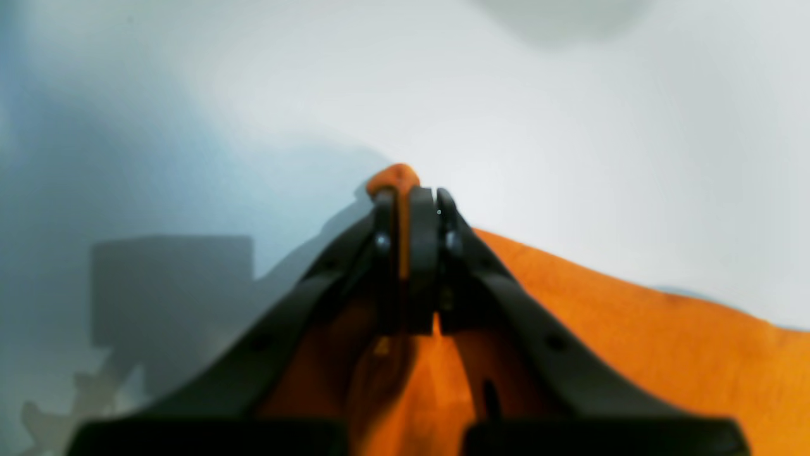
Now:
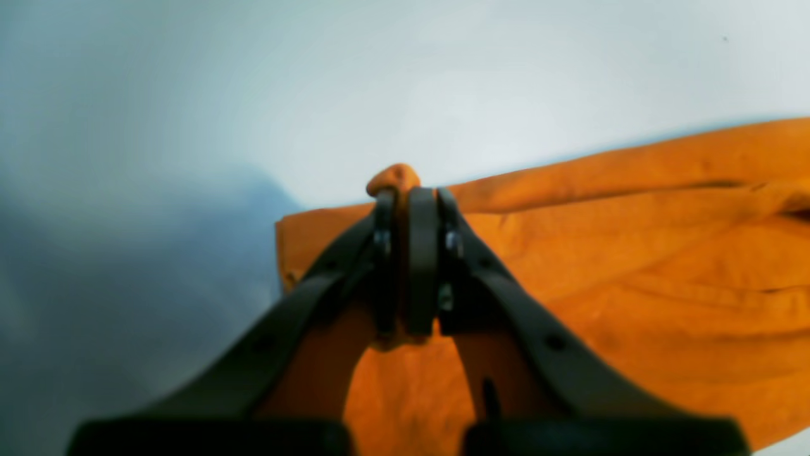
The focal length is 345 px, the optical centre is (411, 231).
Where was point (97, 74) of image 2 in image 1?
out of view
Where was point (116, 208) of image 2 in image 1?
out of view
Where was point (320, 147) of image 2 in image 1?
out of view
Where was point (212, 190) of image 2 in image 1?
out of view
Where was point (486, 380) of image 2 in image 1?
on the gripper
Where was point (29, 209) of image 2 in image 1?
out of view
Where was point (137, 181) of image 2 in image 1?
out of view
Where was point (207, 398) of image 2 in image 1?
on the gripper
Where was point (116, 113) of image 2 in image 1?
out of view
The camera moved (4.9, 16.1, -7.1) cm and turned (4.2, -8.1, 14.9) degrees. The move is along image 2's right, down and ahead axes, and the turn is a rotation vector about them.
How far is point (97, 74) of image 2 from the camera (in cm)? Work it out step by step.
Match in image 1: out of view, so can't triangulate
Depth ≈ 18.5 cm
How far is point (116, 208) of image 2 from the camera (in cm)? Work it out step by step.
Match in image 1: out of view, so can't triangulate
Depth ≈ 18.5 cm
